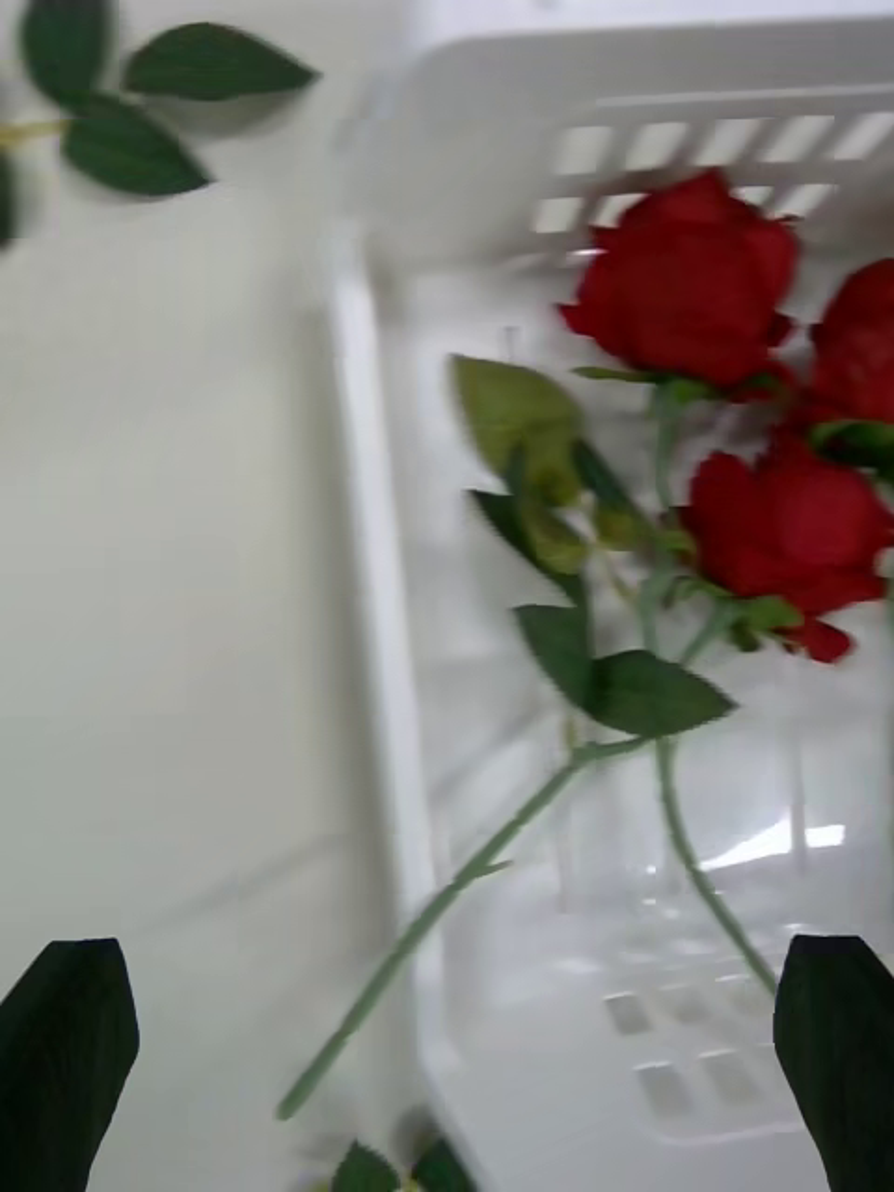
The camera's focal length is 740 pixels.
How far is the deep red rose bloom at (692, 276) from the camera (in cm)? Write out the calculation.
True size ~ 7.6 cm
Edges: (597, 229), (788, 325)
Size in the image = sqrt((788 - 597)**2 + (325 - 229)**2) = 214 px
Distance = focal length * true size / size in the image = 740 * 7.6 / 214 = 26.3 cm
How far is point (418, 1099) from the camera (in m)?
0.327
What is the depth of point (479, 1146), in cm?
25.2
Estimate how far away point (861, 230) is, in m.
0.300
